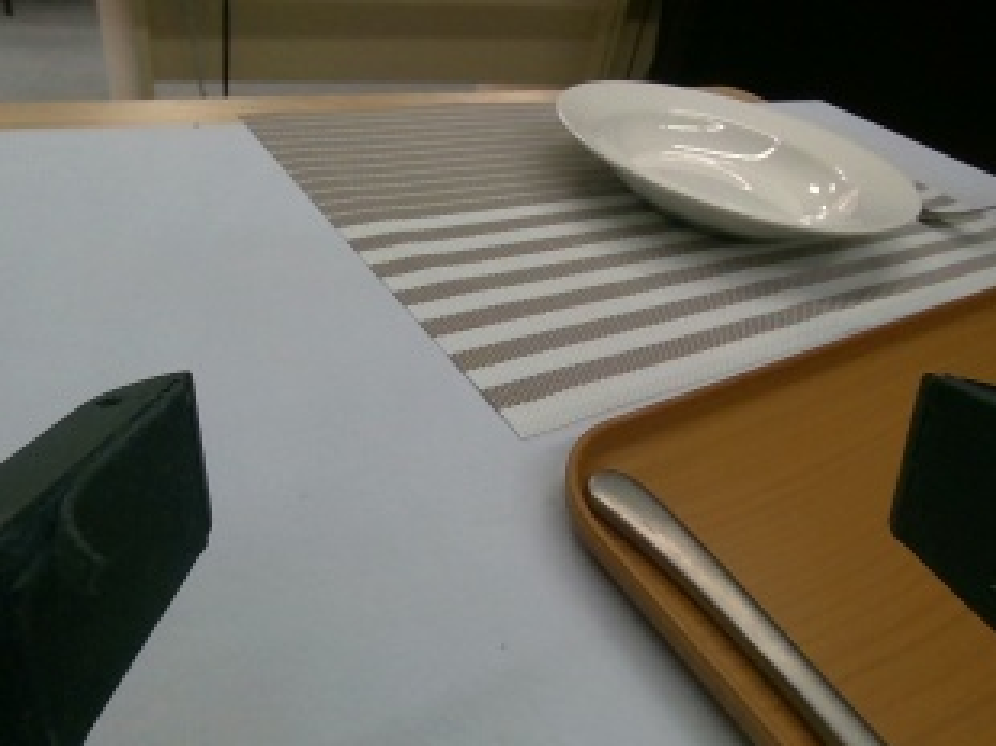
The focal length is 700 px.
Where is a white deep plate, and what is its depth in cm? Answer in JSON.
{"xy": [734, 155], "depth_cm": 46.9}
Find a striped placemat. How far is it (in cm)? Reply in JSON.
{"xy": [551, 274], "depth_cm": 32.4}
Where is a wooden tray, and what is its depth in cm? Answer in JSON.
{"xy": [824, 467], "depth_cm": 24.2}
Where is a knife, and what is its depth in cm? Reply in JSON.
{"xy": [727, 618], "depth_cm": 18.0}
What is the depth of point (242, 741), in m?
0.146
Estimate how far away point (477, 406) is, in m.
0.242
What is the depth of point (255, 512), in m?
0.192
